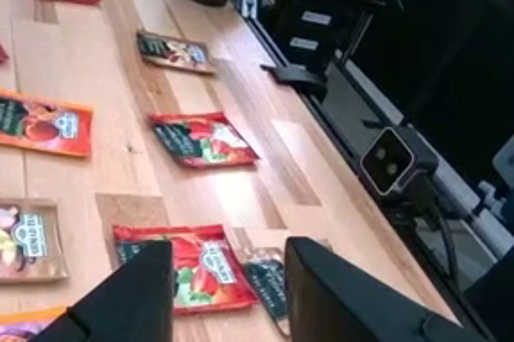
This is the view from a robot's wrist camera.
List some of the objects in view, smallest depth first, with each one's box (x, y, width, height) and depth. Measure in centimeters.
1. red tea packet: [113, 226, 145, 87], 34.0 cm
2. red tea packet: [149, 113, 111, 55], 44.9 cm
3. red tea packet: [136, 30, 79, 45], 55.4 cm

